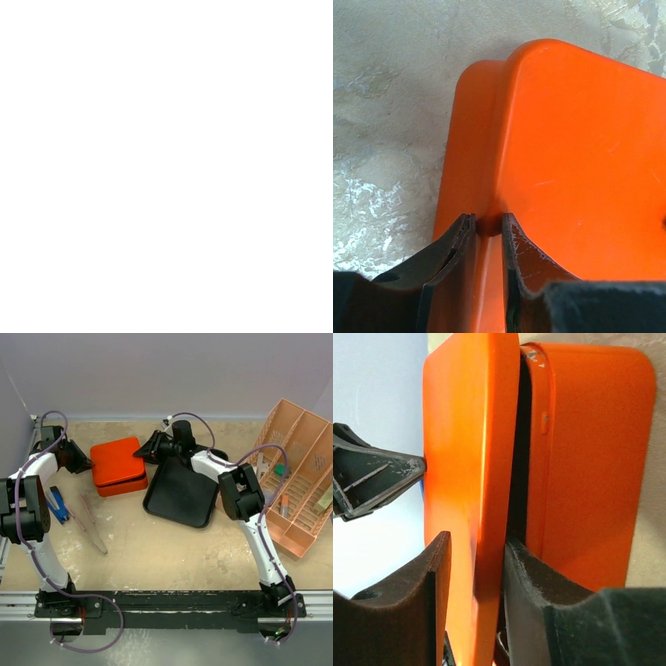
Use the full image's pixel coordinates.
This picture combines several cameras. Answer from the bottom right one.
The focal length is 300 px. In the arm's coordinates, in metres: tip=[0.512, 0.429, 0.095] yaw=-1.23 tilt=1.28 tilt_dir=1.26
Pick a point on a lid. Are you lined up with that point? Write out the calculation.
Lid: pixel (463, 437)
Going straight down, the gripper lands at: (475, 535)
Gap right in the image ≈ -0.002 m
Gap up in the image ≈ 0.047 m
Image right, in the arm's axes = (cos(yaw), sin(yaw)) = (cos(-1.23), sin(-1.23)) = (0.334, -0.942)
Image up, in the arm's axes = (-sin(yaw), cos(yaw)) = (0.942, 0.334)
Move = gap right × image right + gap up × image up = -0.002 × (0.334, -0.942) + 0.047 × (0.942, 0.334) = (0.044, 0.018) m
New position = tip + move = (0.512, 0.429) + (0.044, 0.018) = (0.556, 0.447) m
Length of the move = √(0.044² + 0.018²) = 0.048 m
Lined up (within 0.02 m)? 0.048 ≥ 0.02, so no
